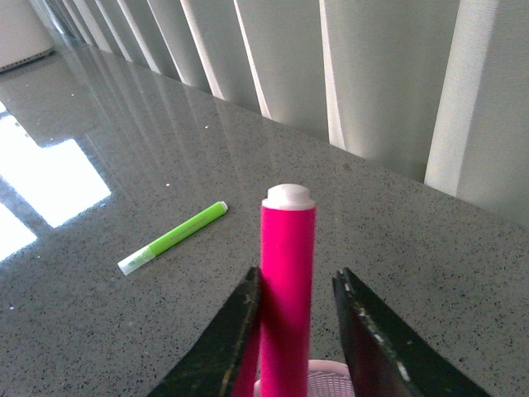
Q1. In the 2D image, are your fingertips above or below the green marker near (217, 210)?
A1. In the 2D image, the fingertips are below the green marker near (217, 210).

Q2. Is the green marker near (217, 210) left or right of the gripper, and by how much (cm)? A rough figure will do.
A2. 6 centimeters left, approximately.

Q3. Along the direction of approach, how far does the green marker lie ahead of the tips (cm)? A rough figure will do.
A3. Around 26 centimeters forward.

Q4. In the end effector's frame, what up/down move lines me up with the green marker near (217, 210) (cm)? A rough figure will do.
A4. Move 13 centimeters down.

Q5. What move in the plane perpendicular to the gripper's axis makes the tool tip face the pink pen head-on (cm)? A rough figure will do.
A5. 0 centimeters left and 3 centimeters up.

